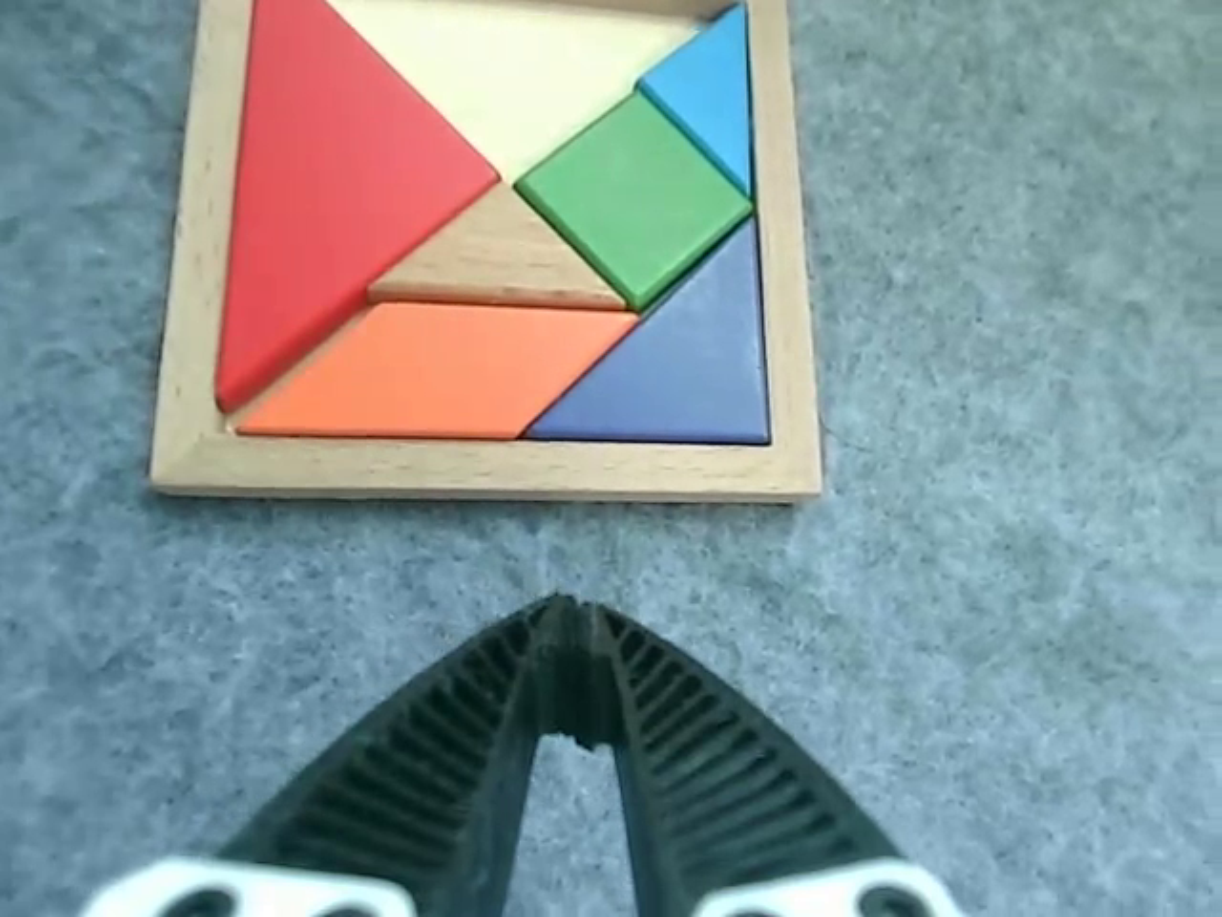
Query: From the viewpoint of someone facing the lens, which side is the orange parallelogram on when compared to the light blue triangle at pixel (705, 86), left or right?
1) right
2) left
Result: 1
Query: Which way, left or right, should the view swing so the shot moves off the dark blue triangle at pixel (690, 363) and onto the orange parallelogram?
1) right
2) left
Result: 2
Query: After mirroring the image horizontally, which of the two has the smaller x coordinate, the red triangle at pixel (335, 170) or the light blue triangle at pixel (705, 86)?
1) the light blue triangle
2) the red triangle
Result: 1
Query: Looking through the camera, which side of the red triangle at pixel (335, 170) does the dark blue triangle at pixel (690, 363) sit on, left or right?
1) left
2) right
Result: 2
